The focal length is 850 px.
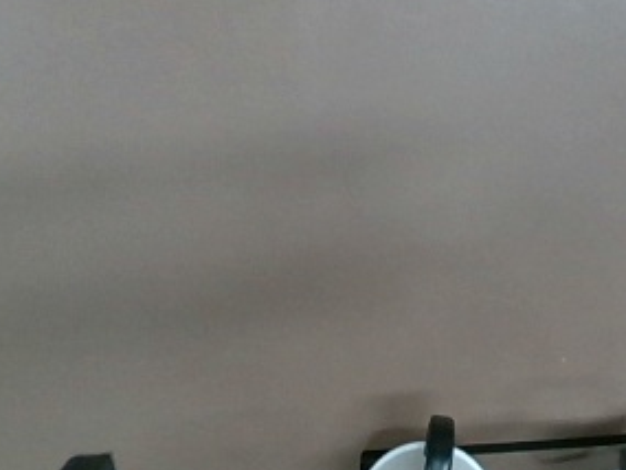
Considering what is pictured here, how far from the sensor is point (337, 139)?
607 millimetres

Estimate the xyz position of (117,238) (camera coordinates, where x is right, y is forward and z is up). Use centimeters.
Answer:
(-14.0, 64.7, -0.1)

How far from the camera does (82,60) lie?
2.025 feet

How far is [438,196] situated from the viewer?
1.992ft

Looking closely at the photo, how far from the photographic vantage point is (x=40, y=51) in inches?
24.40

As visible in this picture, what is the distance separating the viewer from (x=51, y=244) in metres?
0.656

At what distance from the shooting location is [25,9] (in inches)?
24.16

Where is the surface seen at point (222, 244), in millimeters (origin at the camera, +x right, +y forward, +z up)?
(-64, 638, -6)

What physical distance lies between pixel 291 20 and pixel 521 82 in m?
0.167

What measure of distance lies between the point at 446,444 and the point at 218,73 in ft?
0.968

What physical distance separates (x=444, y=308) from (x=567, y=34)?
0.715ft

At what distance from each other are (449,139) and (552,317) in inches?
6.03

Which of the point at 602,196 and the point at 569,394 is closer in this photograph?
the point at 602,196

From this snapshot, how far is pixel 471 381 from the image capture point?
0.639 metres

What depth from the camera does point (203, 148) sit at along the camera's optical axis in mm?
622

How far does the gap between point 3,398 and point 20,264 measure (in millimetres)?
108

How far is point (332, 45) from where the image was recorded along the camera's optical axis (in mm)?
590

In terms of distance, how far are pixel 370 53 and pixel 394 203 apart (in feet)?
0.355

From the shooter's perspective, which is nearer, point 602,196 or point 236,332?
point 602,196

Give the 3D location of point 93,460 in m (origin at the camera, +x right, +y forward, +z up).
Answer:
(-0.037, 0.155, -0.038)
